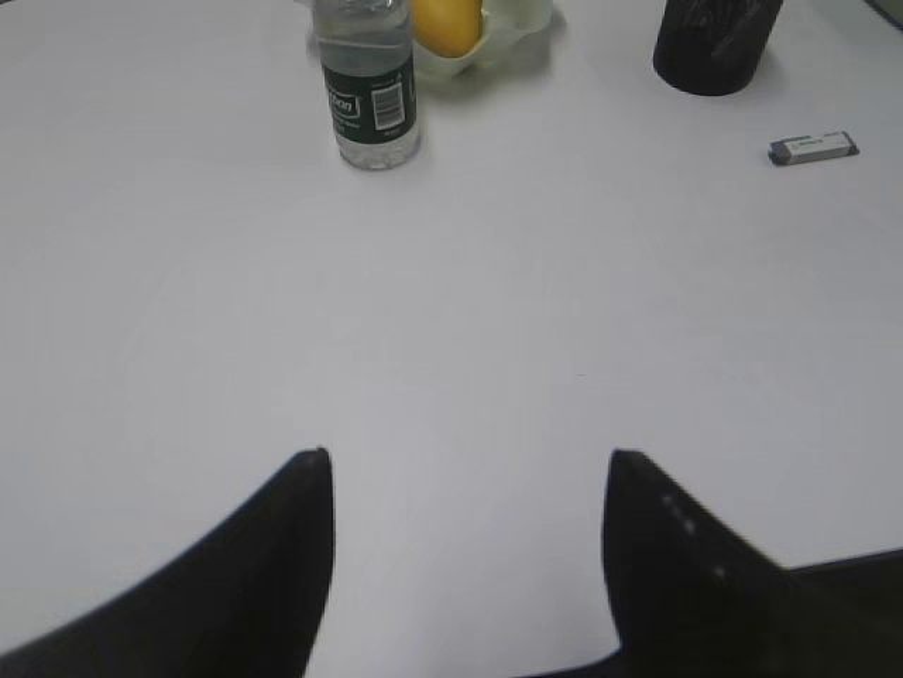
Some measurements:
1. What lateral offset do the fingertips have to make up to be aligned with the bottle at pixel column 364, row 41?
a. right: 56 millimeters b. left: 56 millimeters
b. left: 56 millimeters
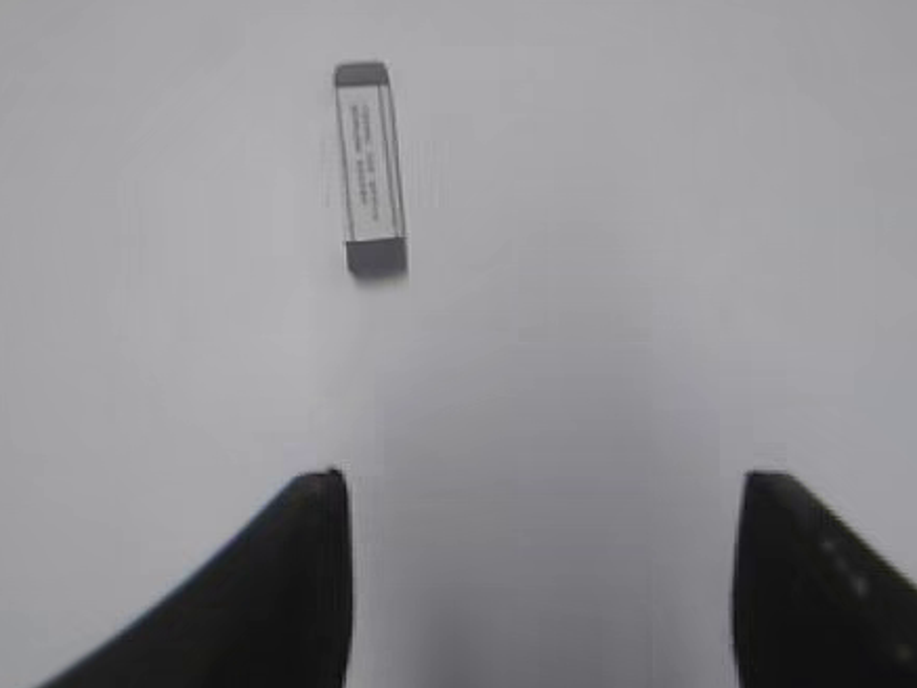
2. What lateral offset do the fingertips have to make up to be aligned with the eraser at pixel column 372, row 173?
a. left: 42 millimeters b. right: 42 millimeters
a. left: 42 millimeters
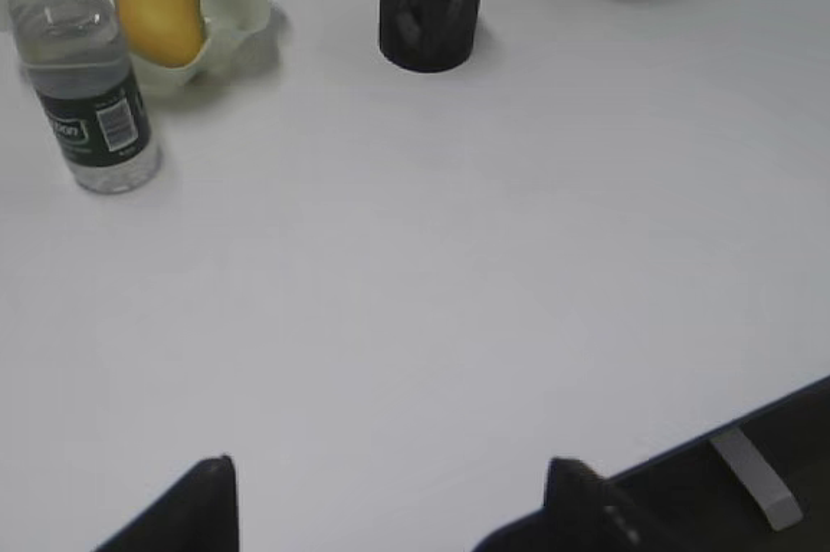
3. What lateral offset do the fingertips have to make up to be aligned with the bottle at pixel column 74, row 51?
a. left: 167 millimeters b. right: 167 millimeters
a. left: 167 millimeters
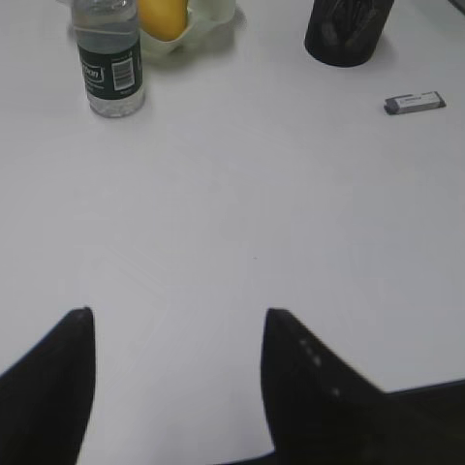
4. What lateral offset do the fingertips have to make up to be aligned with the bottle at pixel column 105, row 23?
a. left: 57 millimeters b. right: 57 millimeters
a. left: 57 millimeters
